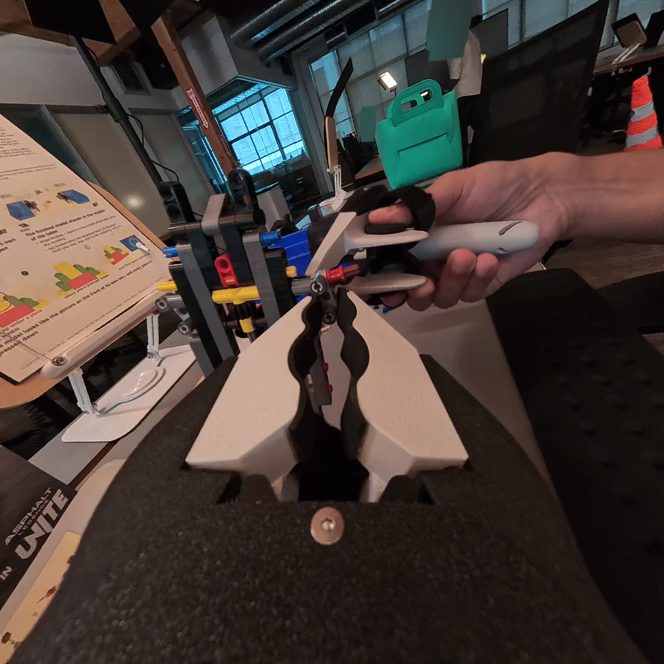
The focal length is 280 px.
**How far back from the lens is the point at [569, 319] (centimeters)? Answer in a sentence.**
It's 27.1 centimeters away.

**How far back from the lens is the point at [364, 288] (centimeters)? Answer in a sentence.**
It's 18.3 centimeters away.

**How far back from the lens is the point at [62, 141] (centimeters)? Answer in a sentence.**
It's 345.6 centimeters away.

